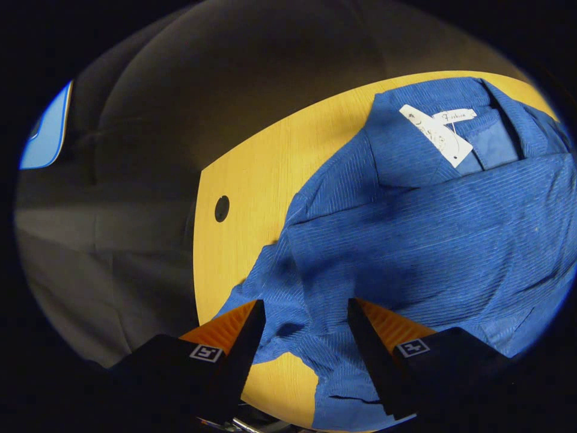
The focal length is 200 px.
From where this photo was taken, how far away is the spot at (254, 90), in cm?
That's 20.1 centimetres.
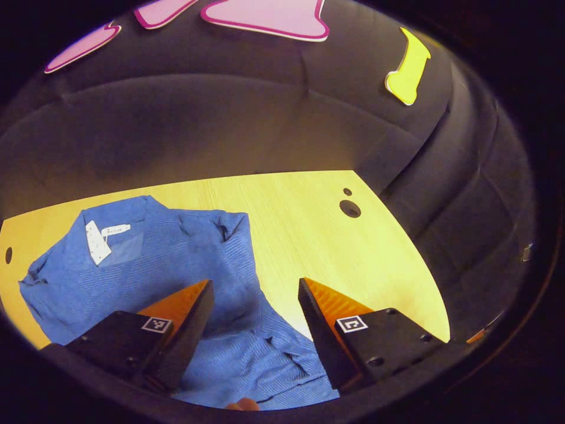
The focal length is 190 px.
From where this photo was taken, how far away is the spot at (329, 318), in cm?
That's 9.2 centimetres.
